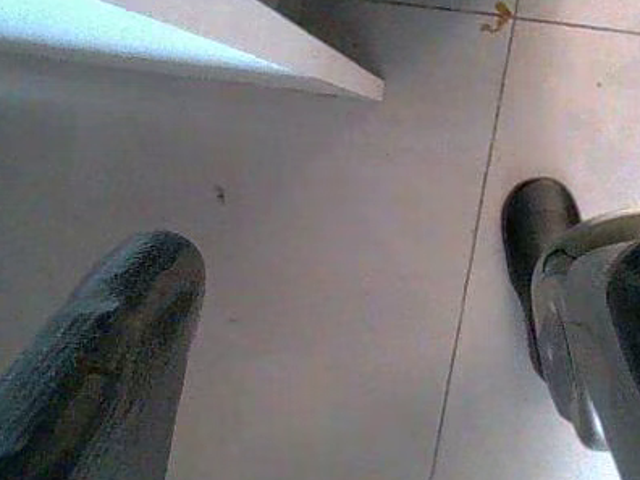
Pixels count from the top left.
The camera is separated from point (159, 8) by 18.9cm.
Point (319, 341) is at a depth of 65.7cm.
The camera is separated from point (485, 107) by 59.8cm.
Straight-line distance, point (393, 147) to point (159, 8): 44.1cm.
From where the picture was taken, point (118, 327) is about 7.3cm away.
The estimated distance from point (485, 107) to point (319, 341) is 27.7cm.
